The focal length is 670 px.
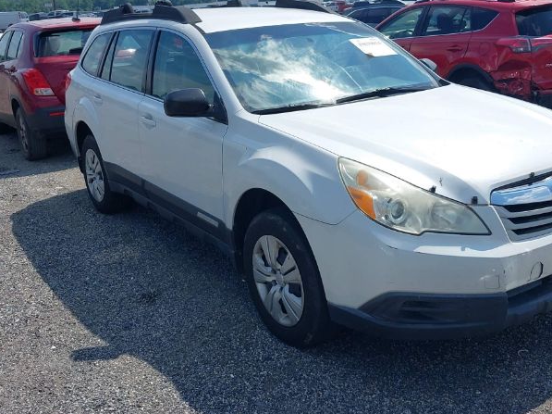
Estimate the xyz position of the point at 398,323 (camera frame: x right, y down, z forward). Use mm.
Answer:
(586, 554, 3183)

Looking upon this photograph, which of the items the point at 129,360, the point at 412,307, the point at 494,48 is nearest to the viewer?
the point at 412,307

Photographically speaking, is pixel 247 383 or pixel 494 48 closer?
pixel 247 383

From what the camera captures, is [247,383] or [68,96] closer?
[247,383]

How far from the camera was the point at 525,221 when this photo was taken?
10.5 feet

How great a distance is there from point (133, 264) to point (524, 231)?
10.3 ft

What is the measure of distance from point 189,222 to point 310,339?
146 centimetres

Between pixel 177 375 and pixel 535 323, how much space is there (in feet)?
6.86

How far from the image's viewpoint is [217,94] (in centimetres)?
423

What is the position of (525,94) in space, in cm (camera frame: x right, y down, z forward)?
(317, -142, 842)

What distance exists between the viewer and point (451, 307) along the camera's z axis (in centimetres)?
310

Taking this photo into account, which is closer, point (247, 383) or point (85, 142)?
point (247, 383)

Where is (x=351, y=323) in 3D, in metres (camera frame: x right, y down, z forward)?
(0.37, 0.58, 3.30)

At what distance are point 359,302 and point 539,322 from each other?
136 centimetres

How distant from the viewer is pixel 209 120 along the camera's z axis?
4265 mm

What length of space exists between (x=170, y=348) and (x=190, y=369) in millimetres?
287

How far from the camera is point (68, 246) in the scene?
5.76 m

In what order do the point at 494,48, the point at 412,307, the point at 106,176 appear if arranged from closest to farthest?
the point at 412,307 → the point at 106,176 → the point at 494,48

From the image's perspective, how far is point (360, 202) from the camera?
10.5 ft

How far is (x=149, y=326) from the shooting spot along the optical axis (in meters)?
4.25

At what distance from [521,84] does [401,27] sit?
2431 mm

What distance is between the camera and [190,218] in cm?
466

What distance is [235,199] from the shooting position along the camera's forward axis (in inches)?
158
